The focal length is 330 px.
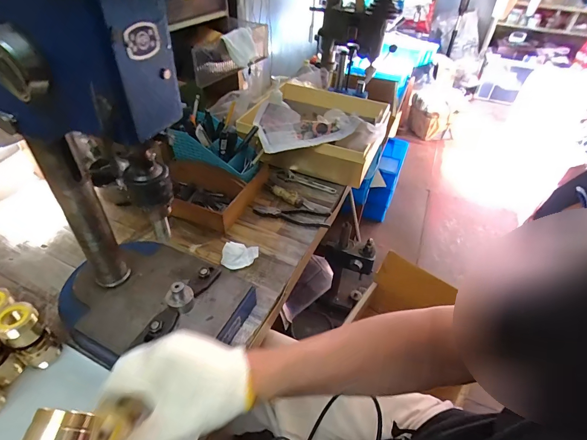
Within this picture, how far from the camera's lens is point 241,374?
1.056 feet

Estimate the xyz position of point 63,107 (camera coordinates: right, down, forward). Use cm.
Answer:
(-17.6, -8.6, 25.3)

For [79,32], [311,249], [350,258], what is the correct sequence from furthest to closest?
[350,258], [311,249], [79,32]

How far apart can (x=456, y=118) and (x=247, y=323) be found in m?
2.456

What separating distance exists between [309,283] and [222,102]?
0.769 m

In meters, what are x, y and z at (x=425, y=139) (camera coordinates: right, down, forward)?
(1.034, -0.630, 2.586)

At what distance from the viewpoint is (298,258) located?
0.602 meters

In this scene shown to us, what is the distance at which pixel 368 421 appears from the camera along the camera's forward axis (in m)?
0.517

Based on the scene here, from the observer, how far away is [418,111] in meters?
2.414

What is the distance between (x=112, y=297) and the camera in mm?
463

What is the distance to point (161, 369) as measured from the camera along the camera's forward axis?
30.5 cm

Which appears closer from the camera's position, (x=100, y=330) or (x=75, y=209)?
(x=75, y=209)

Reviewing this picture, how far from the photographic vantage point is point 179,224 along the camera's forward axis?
65.1cm

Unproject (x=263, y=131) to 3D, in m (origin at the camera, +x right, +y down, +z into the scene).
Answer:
(-0.063, -0.188, 0.703)

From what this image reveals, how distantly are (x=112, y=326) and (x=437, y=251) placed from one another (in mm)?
1560

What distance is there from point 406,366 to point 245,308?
230 mm

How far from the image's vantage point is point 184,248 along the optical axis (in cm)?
59.7

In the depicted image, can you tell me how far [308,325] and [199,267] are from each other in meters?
0.746

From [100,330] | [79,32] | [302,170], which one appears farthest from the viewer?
[302,170]

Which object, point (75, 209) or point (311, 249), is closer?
point (75, 209)

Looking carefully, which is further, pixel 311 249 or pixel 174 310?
pixel 311 249

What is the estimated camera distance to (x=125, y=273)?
482mm

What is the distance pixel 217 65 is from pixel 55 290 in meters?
0.514
